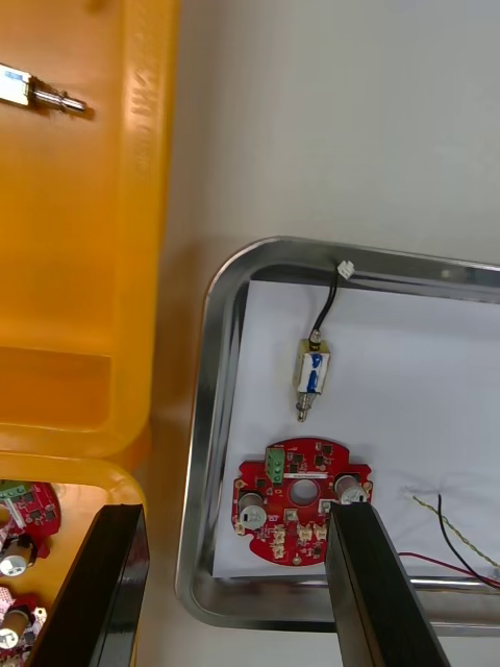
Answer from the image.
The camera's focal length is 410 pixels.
- measured depth of the point at [234, 108] (centimeters): 20.1
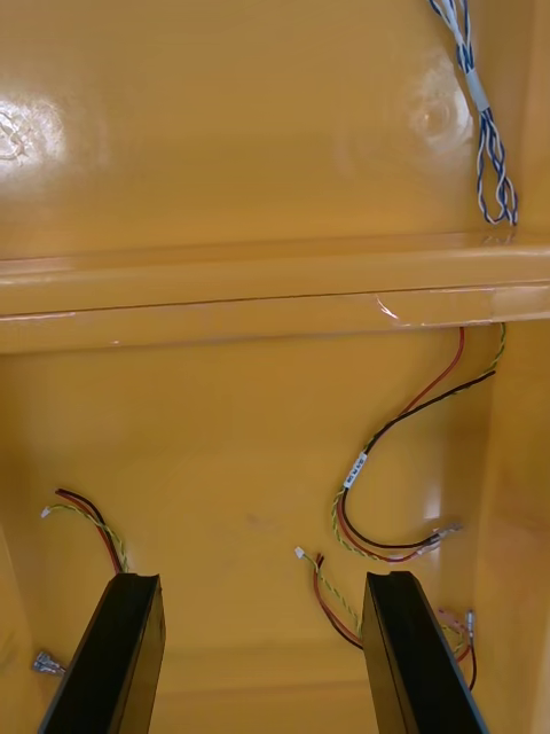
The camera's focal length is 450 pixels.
- measured depth of the point at [377, 34] (centimeters): 20.7
